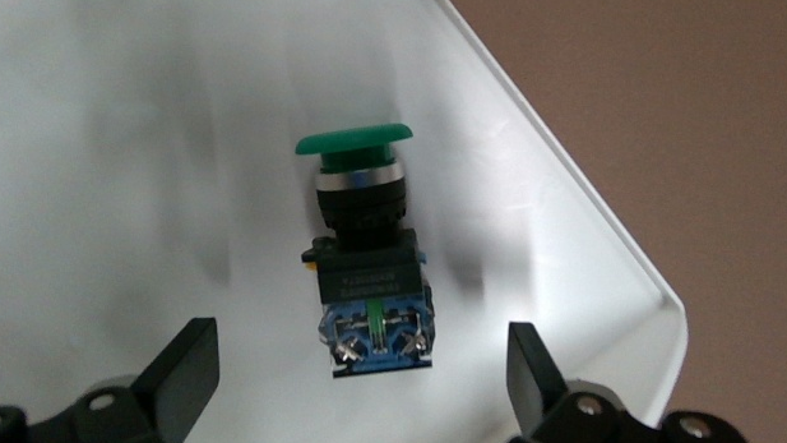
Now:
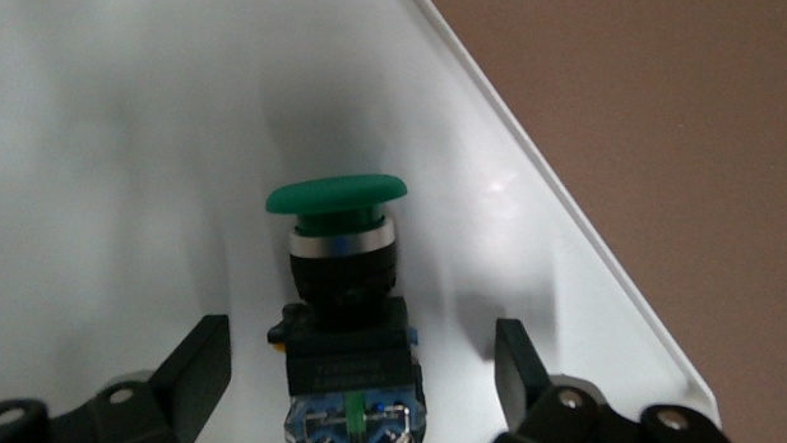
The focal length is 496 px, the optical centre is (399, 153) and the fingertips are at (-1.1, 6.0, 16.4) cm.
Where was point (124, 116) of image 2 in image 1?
[163, 94]
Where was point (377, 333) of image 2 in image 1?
[392, 251]
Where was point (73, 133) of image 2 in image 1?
[119, 110]
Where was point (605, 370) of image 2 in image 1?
[588, 286]
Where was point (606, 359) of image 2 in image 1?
[589, 277]
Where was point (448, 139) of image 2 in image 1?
[448, 94]
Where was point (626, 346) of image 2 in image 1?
[608, 266]
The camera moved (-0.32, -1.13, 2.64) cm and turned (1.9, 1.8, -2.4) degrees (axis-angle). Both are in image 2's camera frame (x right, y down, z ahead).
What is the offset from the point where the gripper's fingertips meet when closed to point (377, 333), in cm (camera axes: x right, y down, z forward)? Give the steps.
Match in image 1: (392, 251)
Lens distortion: small
Corrected for the turn = (392, 251) rotated by (-1.9, -1.8, 2.4) degrees = (372, 268)
Disparity in y = 268 - 333 = -65 px
Pixels from centre = 268 - 153 = 115 px
Depth = (focal length × move down - pixels from centre × move ahead) / disparity = (496 × (-1.13) - 115 × 2.64) / (-65) = (-560.48 - 303.6) / (-65) = -864.08 / (-65) = 13.3 cm
Right of the camera = (x - centre x) × depth / focal length = (377 - 399) × 13.3 / 496 = -0.6 cm
Down from the camera = (y - centre y) × depth / focal length = (333 - 153) × 13.3 / 496 = 4.8 cm
From the fingertips = (right, down, depth) - fingertips = (-0.6, 4.8, 13.3) - (-1.1, 6.0, 16.4) = (0.5, -1.2, -3.1) cm
Between the fingers? maybe
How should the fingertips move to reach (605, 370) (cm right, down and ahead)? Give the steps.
Match in image 1: (588, 286)
Lens distortion: small
Corrected for the turn = (588, 286) rotated by (-1.9, -1.8, 2.4) degrees = (566, 310)
Disparity in y = 310 - 370 = -60 px
Pixels from centre = 310 - 153 = 157 px
Depth = (focal length × move down - pixels from centre × move ahead) / disparity = (496 × (-1.13) - 157 × 2.64) / (-60) = (-560.48 - 414.48) / (-60) = -974.96 / (-60) = 16.2 cm
Right of the camera = (x - centre x) × depth / focal length = (605 - 399) × 16.2 / 496 = 6.7 cm
Down from the camera = (y - centre y) × depth / focal length = (370 - 153) × 16.2 / 496 = 7.1 cm
From the fingertips = (right, down, depth) - fingertips = (6.7, 7.1, 16.2) - (-1.1, 6.0, 16.4) = (7.8, 1.1, -0.2) cm
Between the fingers? no
